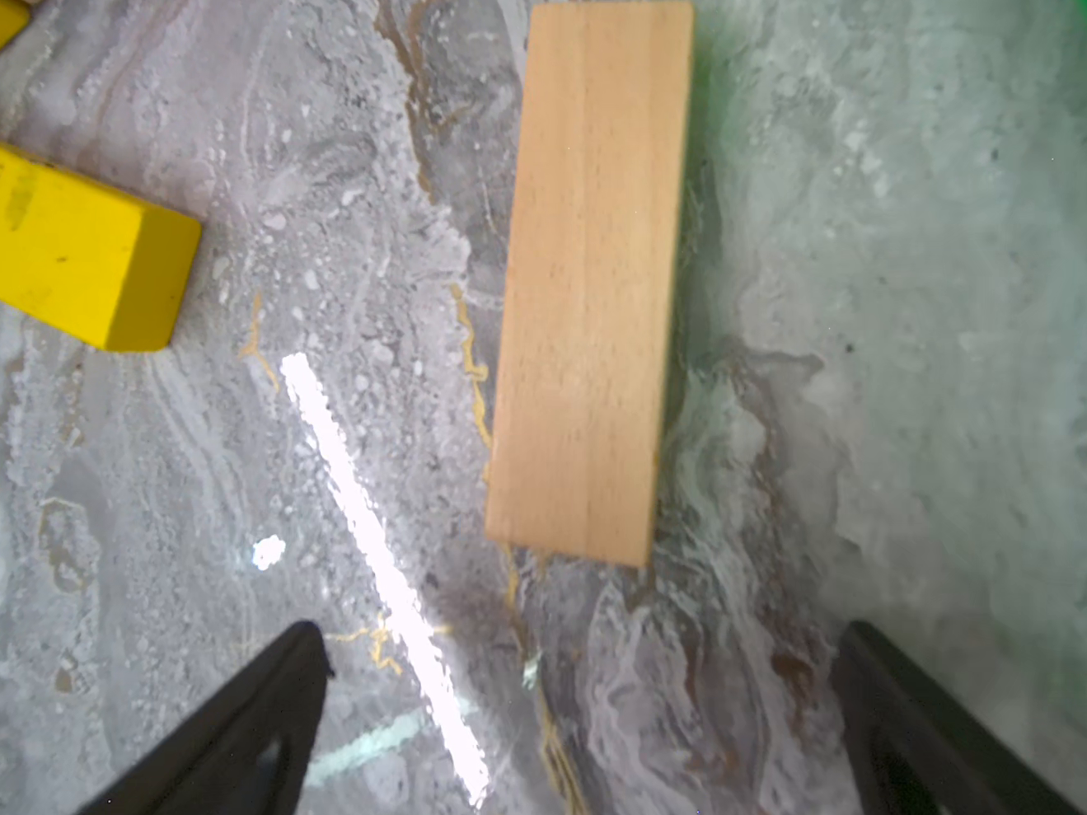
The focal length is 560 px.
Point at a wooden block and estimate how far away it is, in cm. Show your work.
Location: (592, 251)
Edge pixels: (507, 271), (672, 285)
Apparent size = √((672 − 507)² + (285 − 271)²) = 166 px
Physical size ≈ 2.9 cm
Depth = focal length × physical size / apparent size = 560 × 2.9 / 166 = 9.8 cm
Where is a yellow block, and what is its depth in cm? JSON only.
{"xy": [58, 244], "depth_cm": 11.8}
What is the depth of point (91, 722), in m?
0.130
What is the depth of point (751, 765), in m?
0.100
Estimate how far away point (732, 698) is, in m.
0.101
